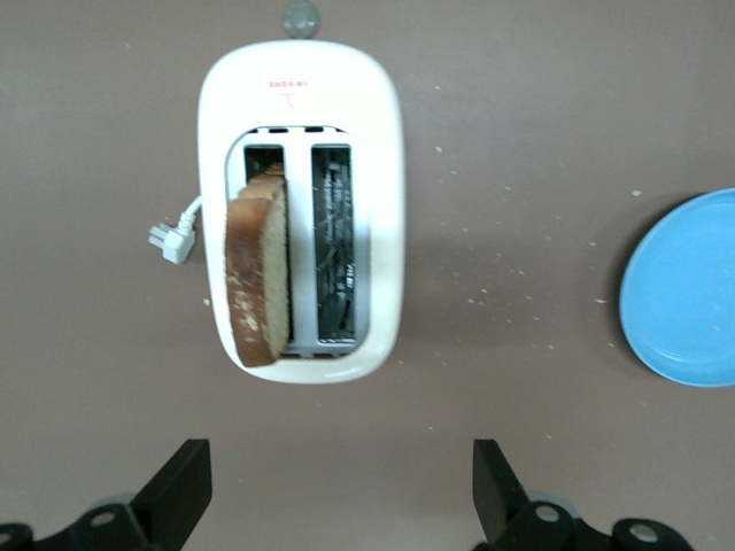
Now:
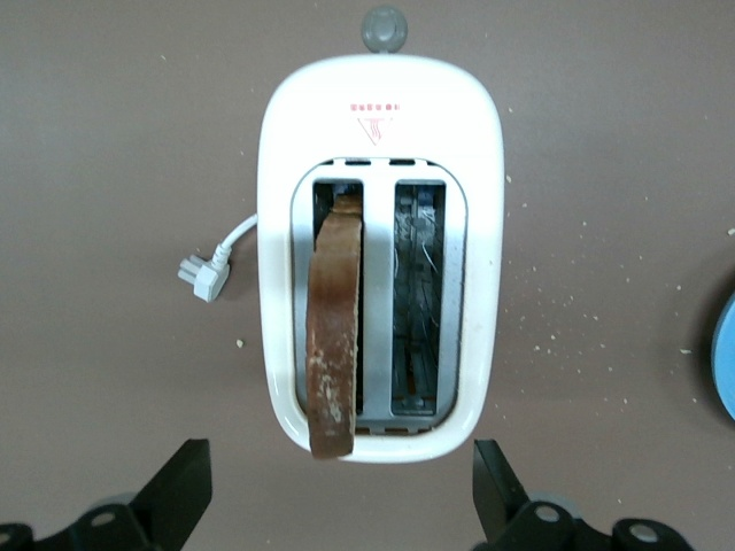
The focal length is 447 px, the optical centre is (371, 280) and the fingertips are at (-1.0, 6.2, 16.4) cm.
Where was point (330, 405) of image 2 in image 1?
[245, 316]
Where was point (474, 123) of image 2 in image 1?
[370, 95]
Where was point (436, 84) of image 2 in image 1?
[338, 63]
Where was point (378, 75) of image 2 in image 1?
[291, 56]
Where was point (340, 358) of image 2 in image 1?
[250, 277]
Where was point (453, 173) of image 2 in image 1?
[355, 138]
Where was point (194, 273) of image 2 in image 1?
[162, 238]
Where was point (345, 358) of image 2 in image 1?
[255, 277]
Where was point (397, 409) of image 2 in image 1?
[325, 339]
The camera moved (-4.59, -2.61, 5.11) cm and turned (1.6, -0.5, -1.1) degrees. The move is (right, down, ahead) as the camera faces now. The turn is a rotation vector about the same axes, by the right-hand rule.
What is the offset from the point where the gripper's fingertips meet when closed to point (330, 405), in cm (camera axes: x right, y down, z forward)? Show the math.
Same point in image 1: (245, 316)
Lens distortion: small
Corrected for the turn = (245, 316) rotated by (-1.6, 0.5, 1.1) degrees = (248, 326)
Parallax in x = 248 - 330 = -82 px
Pixels from centre = 248 - 371 = -123 px
Depth = (focal length × move right - pixels from centre × move ahead) / parallax = (447 × (-4.59) - (-123) × 5.11) / (-82) = (-2051.73 - (-628.53)) / (-82) = -1423.2 / (-82) = 17.4 cm
Right of the camera = (x - centre x) × depth / focal length = (330 - 371) × 17.4 / 447 = -1.6 cm
Down from the camera = (y - centre y) × depth / focal length = (405 - 280) × 17.4 / 447 = 4.9 cm
From the fingertips = (right, down, depth) - fingertips = (-1.6, 4.9, 17.4) - (-1.0, 6.2, 16.4) = (-0.6, -1.3, 1.0) cm
Is that point where the fingertips would close? maybe
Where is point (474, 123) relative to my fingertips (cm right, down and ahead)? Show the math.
Same point in image 1: (370, 95)
Lens distortion: small
Corrected for the turn = (370, 95) rotated by (-1.6, 0.5, 1.1) degrees = (377, 109)
Parallax in x = 377 - 474 = -97 px
Pixels from centre = 377 - 371 = 6 px
Depth = (focal length × move right - pixels from centre × move ahead) / parallax = (447 × (-4.59) - 6 × 5.11) / (-97) = (-2051.73 - 30.66) / (-97) = -2082.39 / (-97) = 21.5 cm
Right of the camera = (x - centre x) × depth / focal length = (474 - 371) × 21.5 / 447 = 5.0 cm
Down from the camera = (y - centre y) × depth / focal length = (123 - 280) × 21.5 / 447 = -7.6 cm
From the fingertips = (right, down, depth) - fingertips = (5.0, -7.6, 21.5) - (-1.0, 6.2, 16.4) = (6.0, -13.8, 5.1) cm
Is that point where the fingertips would close? no
